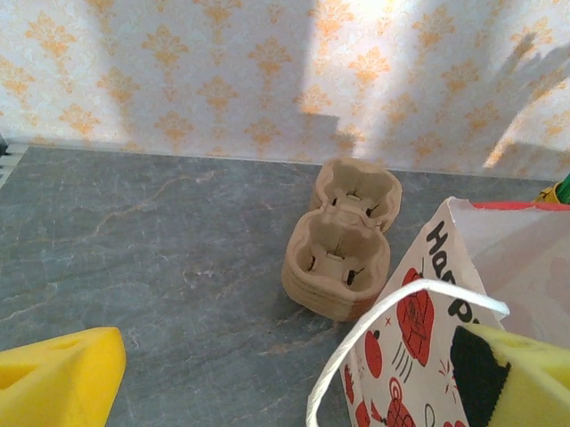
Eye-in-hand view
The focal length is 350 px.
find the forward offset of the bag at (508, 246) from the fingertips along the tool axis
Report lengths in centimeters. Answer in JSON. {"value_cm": 12.1}
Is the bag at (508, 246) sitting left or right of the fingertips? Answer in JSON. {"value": "right"}
